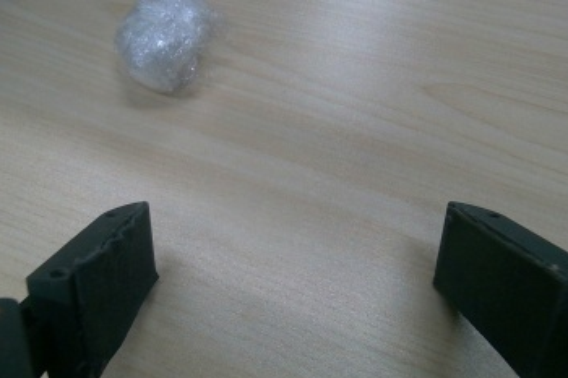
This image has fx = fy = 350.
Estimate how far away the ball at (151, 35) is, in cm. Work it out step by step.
Actual size ~ 3.1 cm
Edge pixels: (122, 25), (201, 54)
Size in the image = sqrt((201 - 122)**2 + (54 - 25)**2) = 84 px
Depth = focal length * actual size / size in the image = 350 * 3.1 / 84 = 12.9 cm
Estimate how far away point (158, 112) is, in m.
0.134
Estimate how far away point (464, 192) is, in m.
0.118
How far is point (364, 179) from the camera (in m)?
0.120
